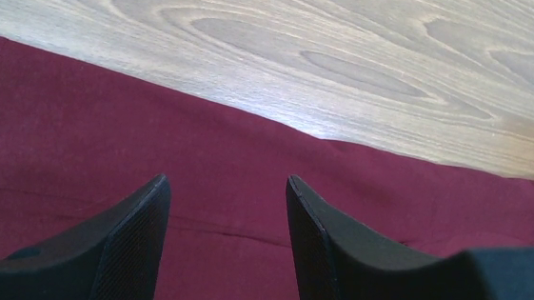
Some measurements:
Prompt: The maroon cloth near (47, 136) sits on which side of the fingers, left or right?
Response: Left

Prompt: Along the gripper's forward direction, how far do the fingertips have left to the maroon cloth near (47, 136) (cm)?
Response: Around 6.3cm

